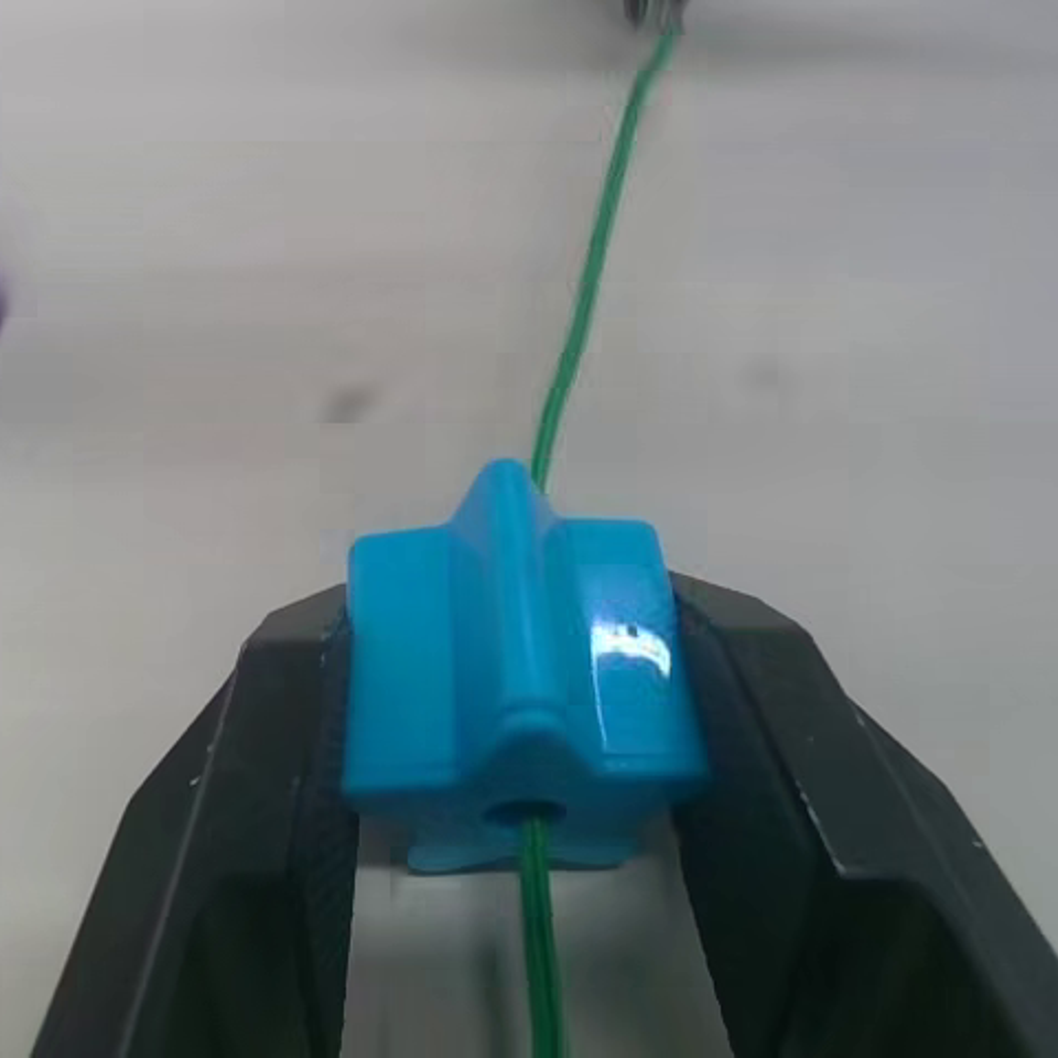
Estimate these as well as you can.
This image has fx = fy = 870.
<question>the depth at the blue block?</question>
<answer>Looks like 6.8cm.</answer>
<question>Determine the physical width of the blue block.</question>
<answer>Somewhere near 3.1cm.</answer>
